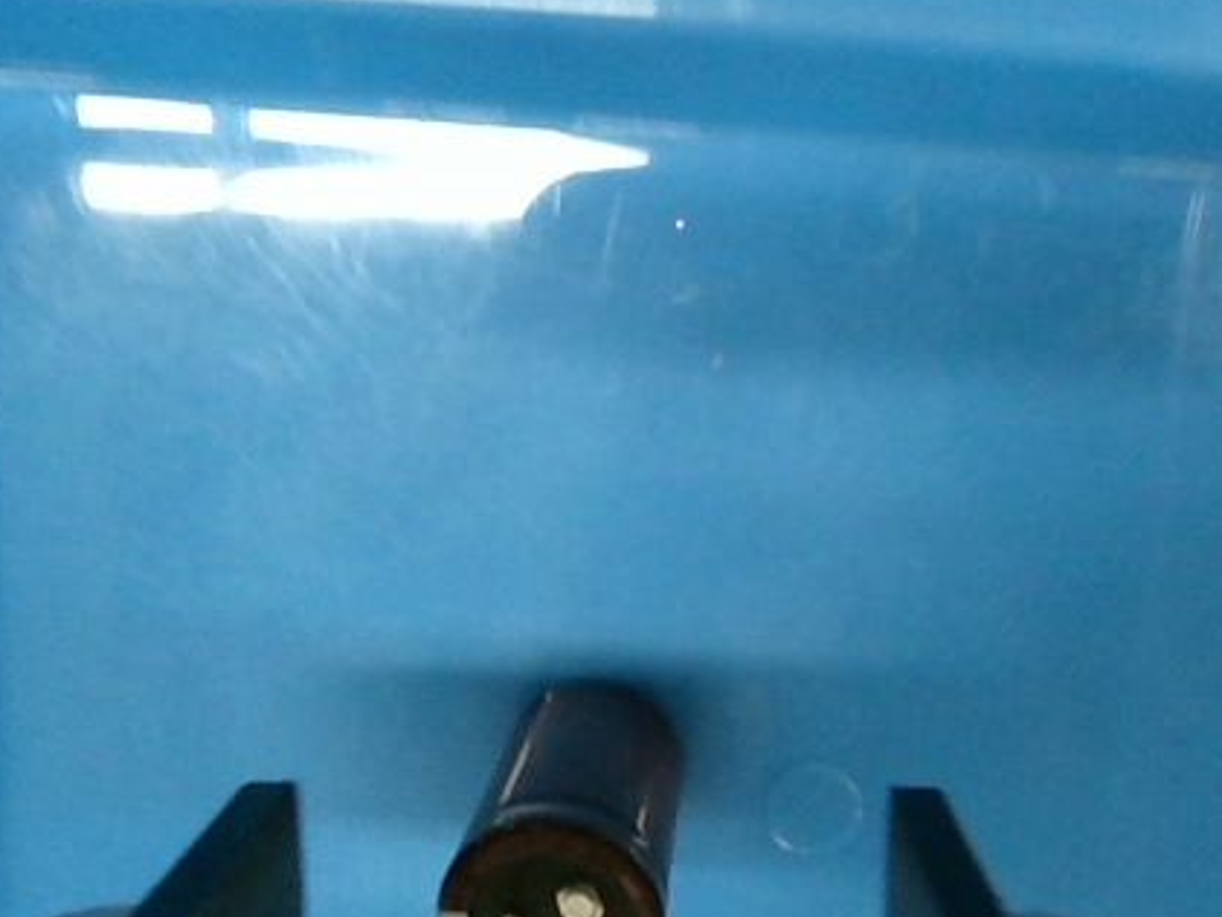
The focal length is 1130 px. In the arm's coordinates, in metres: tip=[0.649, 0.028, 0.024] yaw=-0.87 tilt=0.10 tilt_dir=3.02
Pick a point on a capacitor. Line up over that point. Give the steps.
Capacitor: at (570, 854)
Where the gripper would land: (591, 861)
Gap right in the picture ≈ 0.002 m
Gap up in the picture ≈ 0.016 m
Picture right, in the arm's axes = (cos(yaw), sin(yaw)) = (cos(-0.87), sin(-0.87)) = (0.645, -0.764)
Picture up, in the arm's axes = (-sin(yaw), cos(yaw)) = (0.764, 0.645)
Move = gap right × picture right + gap up × picture up = 0.002 × (0.645, -0.764) + 0.016 × (0.764, 0.645) = (0.014, 0.009) m
New position = tip + move = (0.649, 0.028) + (0.014, 0.009) = (0.663, 0.037) m
Distance to move = √(0.014² + 0.009²) = 0.017 m
Already lined up (within 0.02 m)? 0.017 < 0.02, so yes
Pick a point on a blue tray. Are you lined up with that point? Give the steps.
Blue tray: at (1118, 483)
Where the gripper would land: (591, 861)
Gap right in the picture ≈ 0.079 m
Gap up in the picture ≈ 0.052 m
Picture right, in the arm's axes = (cos(yaw), sin(yaw)) = (cos(-0.87), sin(-0.87)) = (0.645, -0.764)
Picture up, in the arm's axes = (-sin(yaw), cos(yaw)) = (0.764, 0.645)
Move = gap right × picture right + gap up × picture up = 0.079 × (0.645, -0.764) + 0.052 × (0.764, 0.645) = (0.091, -0.027) m
New position = tip + move = (0.649, 0.028) + (0.091, -0.027) = (0.740, 0.001) m
Distance to move = √(0.091² + (-0.027)²) = 0.095 m
Lined up (within 0.02 m)? 0.095 ≥ 0.02, so no
